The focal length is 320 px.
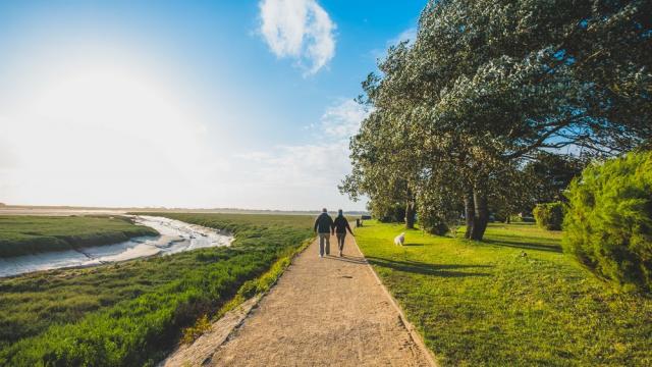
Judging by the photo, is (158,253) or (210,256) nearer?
(210,256)

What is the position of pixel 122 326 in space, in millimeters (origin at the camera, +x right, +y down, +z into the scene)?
(-4640, 3268, 7223)

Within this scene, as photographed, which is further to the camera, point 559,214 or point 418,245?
point 559,214

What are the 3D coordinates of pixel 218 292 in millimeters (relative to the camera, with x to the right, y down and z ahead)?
(-3689, 3724, 10859)

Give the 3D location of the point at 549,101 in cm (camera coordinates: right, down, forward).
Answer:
(683, -251, 966)

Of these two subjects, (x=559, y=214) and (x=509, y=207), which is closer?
(x=509, y=207)

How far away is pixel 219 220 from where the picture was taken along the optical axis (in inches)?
2731

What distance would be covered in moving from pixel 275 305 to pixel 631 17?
14.2 meters

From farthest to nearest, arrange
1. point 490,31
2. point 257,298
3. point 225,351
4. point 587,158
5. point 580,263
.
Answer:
point 587,158
point 490,31
point 257,298
point 580,263
point 225,351

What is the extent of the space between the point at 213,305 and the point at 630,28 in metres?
16.3

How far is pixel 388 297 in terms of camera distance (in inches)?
350

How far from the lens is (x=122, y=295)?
469 inches

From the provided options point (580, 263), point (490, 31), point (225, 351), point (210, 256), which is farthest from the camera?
point (210, 256)

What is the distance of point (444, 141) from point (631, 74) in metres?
6.59

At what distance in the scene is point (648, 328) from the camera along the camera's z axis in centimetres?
564

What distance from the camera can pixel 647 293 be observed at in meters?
6.22

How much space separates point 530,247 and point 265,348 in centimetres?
1571

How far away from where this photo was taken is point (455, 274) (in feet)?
36.7

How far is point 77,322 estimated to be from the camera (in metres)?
8.38

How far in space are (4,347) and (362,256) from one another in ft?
43.8

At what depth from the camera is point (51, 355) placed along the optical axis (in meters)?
5.86

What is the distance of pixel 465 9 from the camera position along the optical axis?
13.0m

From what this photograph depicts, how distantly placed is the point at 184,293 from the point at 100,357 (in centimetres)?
444
